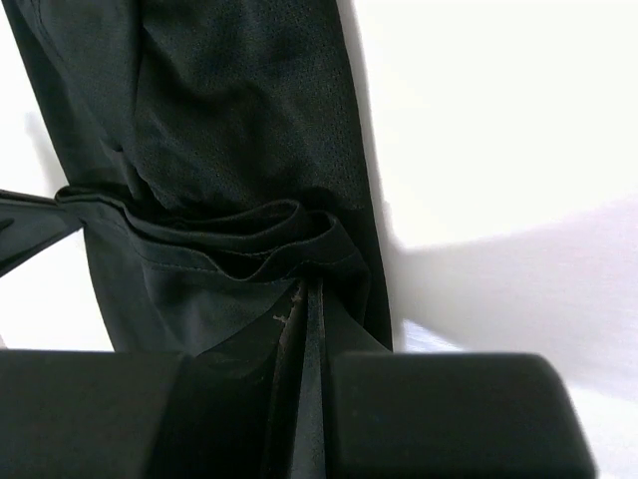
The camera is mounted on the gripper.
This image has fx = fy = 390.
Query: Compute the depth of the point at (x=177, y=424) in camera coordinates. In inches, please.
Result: roughly 1.2 in
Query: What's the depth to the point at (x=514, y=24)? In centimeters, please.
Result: roughly 9.2 cm
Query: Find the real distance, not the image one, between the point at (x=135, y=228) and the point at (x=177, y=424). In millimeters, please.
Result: roughly 177 mm
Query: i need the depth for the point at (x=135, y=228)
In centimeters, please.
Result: roughly 18.8 cm
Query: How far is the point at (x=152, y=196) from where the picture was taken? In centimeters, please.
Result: roughly 18.7 cm
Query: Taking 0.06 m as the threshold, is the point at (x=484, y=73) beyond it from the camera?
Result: yes
